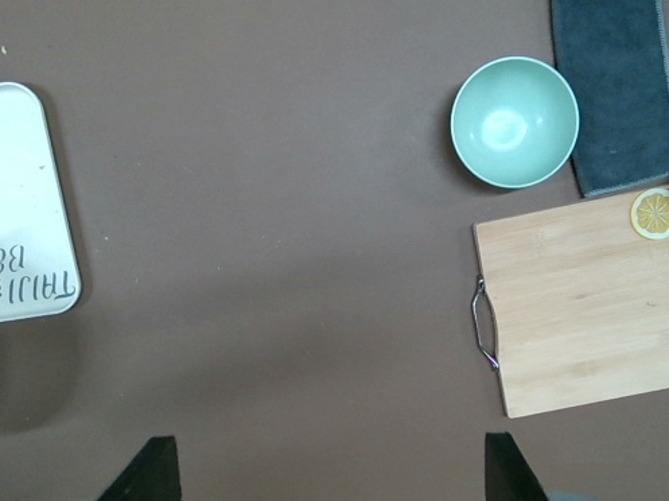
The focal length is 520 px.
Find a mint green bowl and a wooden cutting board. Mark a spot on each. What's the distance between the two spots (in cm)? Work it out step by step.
Mint green bowl: at (513, 123), depth ≈ 57.8 cm
Wooden cutting board: at (621, 306), depth ≈ 60.0 cm
Difference across the image ≈ 24.4 cm
Depth difference = 60.0 - 57.8 = 2.2 cm
Distance = √(difference across the image² + depth difference²) = √(24.4² + 2.2²) = 24.5 cm
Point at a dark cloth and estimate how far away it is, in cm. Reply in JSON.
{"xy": [619, 77], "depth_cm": 57.8}
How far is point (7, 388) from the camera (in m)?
0.624
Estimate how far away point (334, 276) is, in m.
0.608
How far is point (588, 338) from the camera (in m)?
0.605
